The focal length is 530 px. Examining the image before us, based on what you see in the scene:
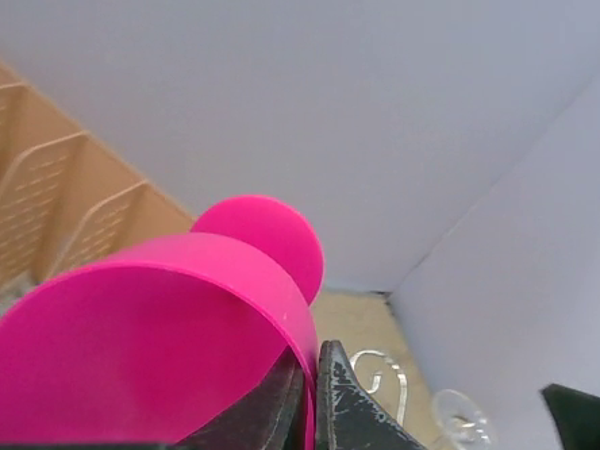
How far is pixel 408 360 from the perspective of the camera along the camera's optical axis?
3.355ft

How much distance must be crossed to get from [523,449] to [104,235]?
74.9 cm

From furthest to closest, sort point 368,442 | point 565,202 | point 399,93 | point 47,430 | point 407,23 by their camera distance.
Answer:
point 565,202 > point 399,93 > point 407,23 > point 47,430 > point 368,442

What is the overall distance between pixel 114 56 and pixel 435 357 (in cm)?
78.5

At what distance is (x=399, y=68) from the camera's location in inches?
29.84

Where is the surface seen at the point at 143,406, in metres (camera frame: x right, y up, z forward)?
(-0.049, -0.058, 0.167)

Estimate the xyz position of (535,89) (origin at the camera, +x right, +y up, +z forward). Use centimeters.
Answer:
(39.3, 22.5, 86.0)

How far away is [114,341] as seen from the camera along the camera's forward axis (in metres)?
0.163

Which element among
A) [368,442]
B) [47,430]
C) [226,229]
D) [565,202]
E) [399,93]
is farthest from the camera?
[565,202]

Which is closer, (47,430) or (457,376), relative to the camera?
(47,430)

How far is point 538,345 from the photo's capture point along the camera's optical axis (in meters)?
0.865

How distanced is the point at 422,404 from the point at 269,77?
0.636 m

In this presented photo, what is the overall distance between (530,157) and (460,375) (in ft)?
1.428

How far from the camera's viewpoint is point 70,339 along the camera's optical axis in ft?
0.498

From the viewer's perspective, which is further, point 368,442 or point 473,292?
point 473,292

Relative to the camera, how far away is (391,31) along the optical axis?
27.99 inches

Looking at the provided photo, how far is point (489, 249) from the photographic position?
989 millimetres

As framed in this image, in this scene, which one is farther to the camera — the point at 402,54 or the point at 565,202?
the point at 565,202

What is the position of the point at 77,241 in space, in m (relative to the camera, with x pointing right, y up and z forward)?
(-0.207, -0.016, 0.508)

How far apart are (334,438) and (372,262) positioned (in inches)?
39.78

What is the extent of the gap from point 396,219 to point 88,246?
23.83 inches

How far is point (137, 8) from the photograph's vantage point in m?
0.611

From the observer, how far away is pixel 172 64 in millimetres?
667
